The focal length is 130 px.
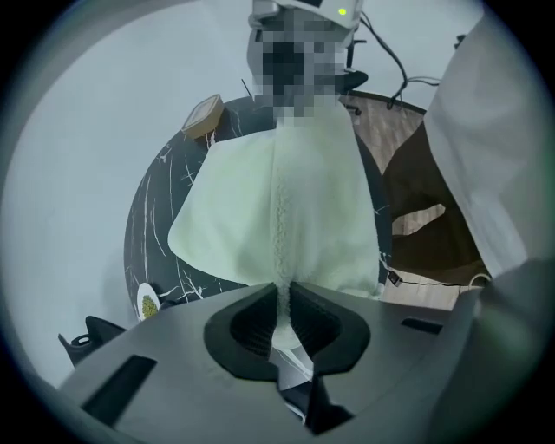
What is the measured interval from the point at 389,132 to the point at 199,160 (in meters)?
1.582

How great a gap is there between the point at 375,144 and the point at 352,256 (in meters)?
1.298

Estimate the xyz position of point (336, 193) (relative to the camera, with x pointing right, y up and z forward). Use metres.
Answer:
(0.070, 0.034, 0.155)

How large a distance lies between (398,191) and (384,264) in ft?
0.846

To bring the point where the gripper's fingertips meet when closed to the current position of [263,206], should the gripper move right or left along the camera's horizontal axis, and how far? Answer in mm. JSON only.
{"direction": "left", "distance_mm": 32}

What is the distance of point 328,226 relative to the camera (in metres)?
0.145

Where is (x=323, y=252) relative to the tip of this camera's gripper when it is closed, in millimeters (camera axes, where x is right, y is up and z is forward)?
(39, 18, 28)

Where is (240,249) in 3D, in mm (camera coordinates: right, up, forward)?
(-55, -40, 177)

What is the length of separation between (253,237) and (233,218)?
47 mm

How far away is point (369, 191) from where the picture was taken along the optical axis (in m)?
0.166

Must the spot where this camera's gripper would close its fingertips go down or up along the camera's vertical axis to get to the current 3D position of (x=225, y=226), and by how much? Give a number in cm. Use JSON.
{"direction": "up", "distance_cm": 4.4}

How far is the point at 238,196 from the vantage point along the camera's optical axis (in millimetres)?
206

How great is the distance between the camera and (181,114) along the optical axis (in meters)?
0.472

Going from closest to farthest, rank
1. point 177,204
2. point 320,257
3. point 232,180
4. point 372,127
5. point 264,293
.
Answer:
point 264,293 → point 320,257 → point 232,180 → point 177,204 → point 372,127

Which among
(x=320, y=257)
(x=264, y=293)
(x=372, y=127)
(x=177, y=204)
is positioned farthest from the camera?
(x=372, y=127)

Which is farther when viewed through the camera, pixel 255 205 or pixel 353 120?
pixel 353 120

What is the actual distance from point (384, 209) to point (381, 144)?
4.123 feet

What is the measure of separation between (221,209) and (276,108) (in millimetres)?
273

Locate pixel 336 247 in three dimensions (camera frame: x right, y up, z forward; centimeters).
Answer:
(6.5, -3.1, 14.2)

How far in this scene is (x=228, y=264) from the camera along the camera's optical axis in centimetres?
17.5

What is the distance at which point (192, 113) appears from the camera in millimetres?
300

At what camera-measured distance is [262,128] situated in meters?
0.249

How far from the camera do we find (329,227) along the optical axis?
145mm

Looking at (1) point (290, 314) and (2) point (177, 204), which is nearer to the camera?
(1) point (290, 314)

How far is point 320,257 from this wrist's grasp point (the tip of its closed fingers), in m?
0.046

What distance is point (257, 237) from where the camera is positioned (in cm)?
17.8

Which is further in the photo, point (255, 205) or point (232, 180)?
point (232, 180)
